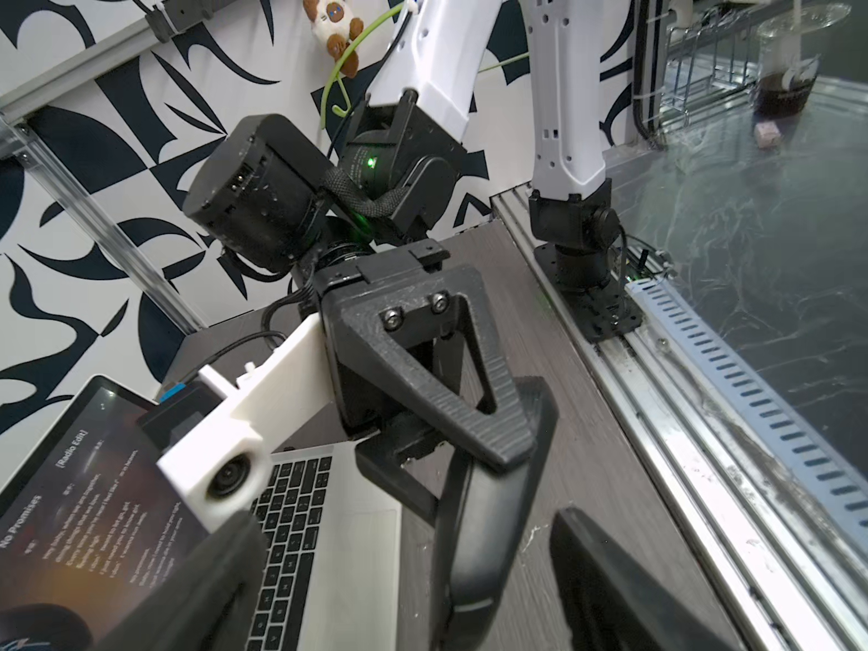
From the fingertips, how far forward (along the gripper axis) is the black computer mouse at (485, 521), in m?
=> 0.008 m
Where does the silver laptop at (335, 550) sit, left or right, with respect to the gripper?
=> left
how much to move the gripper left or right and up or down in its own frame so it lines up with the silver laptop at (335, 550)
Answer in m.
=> left 0.066 m, down 0.277 m
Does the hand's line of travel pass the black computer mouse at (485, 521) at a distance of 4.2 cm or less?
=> yep
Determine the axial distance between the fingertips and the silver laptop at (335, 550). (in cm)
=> 17.6 cm
